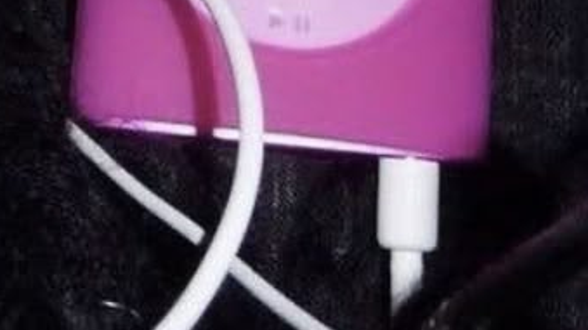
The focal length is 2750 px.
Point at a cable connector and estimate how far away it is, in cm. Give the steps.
Pixel: (406, 221)
Opposite edges: (396, 311), (410, 157)
Apparent size = sqrt((410 - 396)**2 + (311 - 157)**2) = 155 px
True size ~ 1.6 cm
Distance from the camera = focal length * true size / apparent size = 2750 * 1.6 / 155 = 28.4 cm
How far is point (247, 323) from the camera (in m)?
0.270
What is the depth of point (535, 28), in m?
0.304
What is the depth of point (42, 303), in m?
0.262
